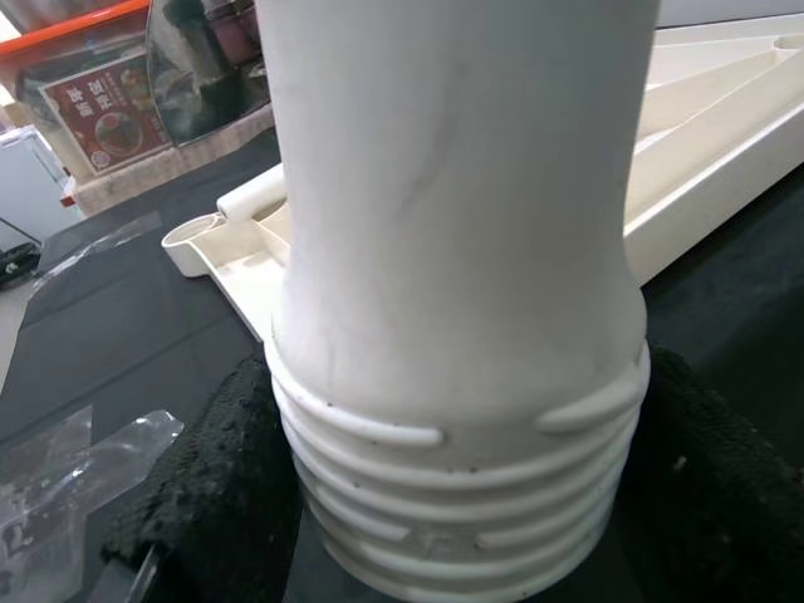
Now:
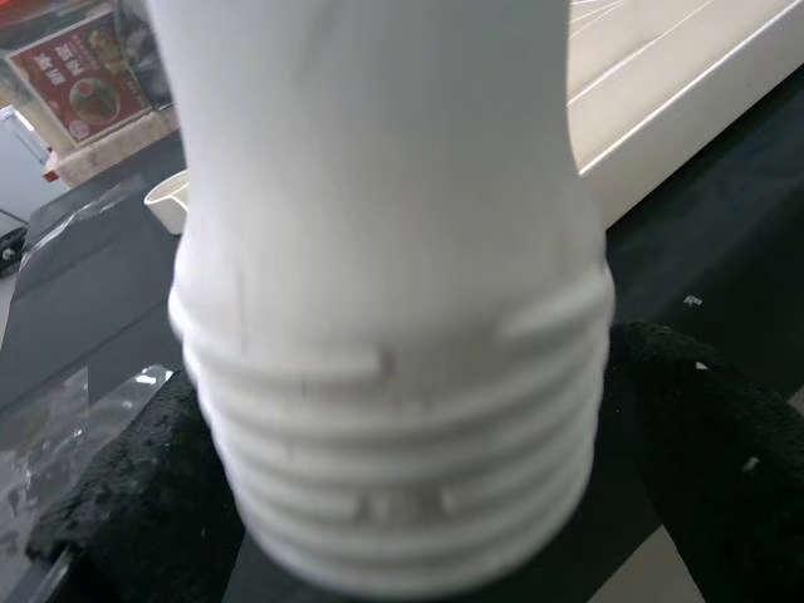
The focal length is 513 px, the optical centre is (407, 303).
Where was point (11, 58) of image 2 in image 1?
[45, 90]
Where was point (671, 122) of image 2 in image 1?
[664, 223]
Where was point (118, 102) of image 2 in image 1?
[141, 136]
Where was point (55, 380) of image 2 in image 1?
[59, 415]
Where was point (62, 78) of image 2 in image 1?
[90, 111]
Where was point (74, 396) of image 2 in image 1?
[76, 434]
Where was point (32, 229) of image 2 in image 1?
[46, 254]
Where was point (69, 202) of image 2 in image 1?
[85, 232]
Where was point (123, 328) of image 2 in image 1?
[130, 368]
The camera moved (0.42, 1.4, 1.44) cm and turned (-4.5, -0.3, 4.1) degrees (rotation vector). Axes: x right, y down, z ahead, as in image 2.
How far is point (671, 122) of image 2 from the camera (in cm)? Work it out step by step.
In image 1: (664, 223)
Lens distortion: small
Without the rotation = (664, 223) rotated by (4.5, 0.3, -4.1) degrees = (664, 162)
Shift in y = 162 - 122 = 40 px
Pixels from centre = 162 - 303 = -141 px
Depth = (focal length · move down - pixels from centre · move ahead) / shift = (513 · 1.4 - (-141) · 1.44) / 40 = (718.2 - (-203.04)) / 40 = 921.24 / 40 = 23.0 cm
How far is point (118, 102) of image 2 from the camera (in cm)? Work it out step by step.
In image 1: (141, 136)
Lens distortion: small
Without the rotation = (141, 136) rotated by (4.5, 0.3, -4.1) degrees = (124, 111)
Shift in y = 111 - 102 = 9 px, too small to triangulate
Depth ≈ 103.3 cm
